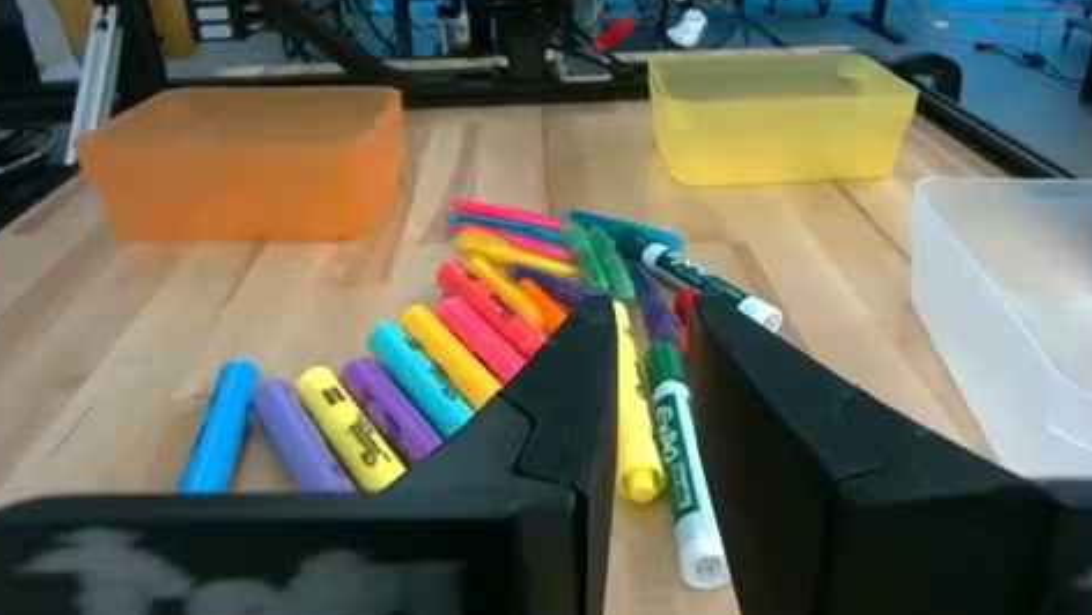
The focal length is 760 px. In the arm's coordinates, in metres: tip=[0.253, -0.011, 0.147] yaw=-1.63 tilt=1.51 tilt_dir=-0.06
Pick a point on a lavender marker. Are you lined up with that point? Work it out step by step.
Lavender marker: pixel (378, 396)
Spot straight below the gripper: below the image
Error right in the image: about -0.110 m
Error up in the image: about 0.173 m
Image right, in the arm's axes = (cos(yaw), sin(yaw)) = (cos(-1.63), sin(-1.63)) = (-0.059, -0.998)
Image up, in the arm's axes = (-sin(yaw), cos(yaw)) = (0.998, -0.059)
Move = error right * image right + error up * image up = -0.110 * (-0.059, -0.998) + 0.173 * (0.998, -0.059) = (0.179, 0.100) m
Target = tip + move = (0.253, -0.011) + (0.179, 0.100) = (0.432, 0.089) m
Length of the move = sqrt(0.179^2 + 0.100^2) = 0.205 m
Lined up (within 0.02 m)? 0.205 >= 0.02, so no
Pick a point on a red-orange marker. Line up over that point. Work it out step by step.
Red-orange marker: pixel (461, 283)
Spot straight below the gripper: below the image
Error right in the image: about -0.087 m
Error up in the image: about 0.260 m
Image right, in the arm's axes = (cos(yaw), sin(yaw)) = (cos(-1.63), sin(-1.63)) = (-0.059, -0.998)
Image up, in the arm's axes = (-sin(yaw), cos(yaw)) = (0.998, -0.059)
Move = error right * image right + error up * image up = -0.087 * (-0.059, -0.998) + 0.260 * (0.998, -0.059) = (0.265, 0.071) m
Target = tip + move = (0.253, -0.011) + (0.265, 0.071) = (0.518, 0.060) m
Length of the move = sqrt(0.265^2 + 0.071^2) = 0.274 m
Lined up already (within 0.02 m)? 0.274 >= 0.02, so no
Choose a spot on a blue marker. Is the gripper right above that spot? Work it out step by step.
Blue marker: pixel (223, 424)
Spot straight below the gripper: below the image
Error right in the image: about -0.172 m
Error up in the image: about 0.156 m
Image right, in the arm's axes = (cos(yaw), sin(yaw)) = (cos(-1.63), sin(-1.63)) = (-0.059, -0.998)
Image up, in the arm's axes = (-sin(yaw), cos(yaw)) = (0.998, -0.059)
Move = error right * image right + error up * image up = -0.172 * (-0.059, -0.998) + 0.156 * (0.998, -0.059) = (0.166, 0.162) m
Target = tip + move = (0.253, -0.011) + (0.166, 0.162) = (0.419, 0.151) m
Length of the move = sqrt(0.166^2 + 0.162^2) = 0.232 m
Lined up (within 0.02 m)? 0.232 >= 0.02, so no
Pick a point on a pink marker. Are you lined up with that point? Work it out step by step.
Pink marker: pixel (475, 209)
Spot straight below the gripper: below the image
Error right in the image: about -0.095 m
Error up in the image: about 0.371 m
Image right, in the arm's axes = (cos(yaw), sin(yaw)) = (cos(-1.63), sin(-1.63)) = (-0.059, -0.998)
Image up, in the arm's axes = (-sin(yaw), cos(yaw)) = (0.998, -0.059)
Move = error right * image right + error up * image up = -0.095 * (-0.059, -0.998) + 0.371 * (0.998, -0.059) = (0.376, 0.073) m
Target = tip + move = (0.253, -0.011) + (0.376, 0.073) = (0.629, 0.062) m
Length of the move = sqrt(0.376^2 + 0.073^2) = 0.383 m
Lined up (within 0.02 m)? 0.383 >= 0.02, so no
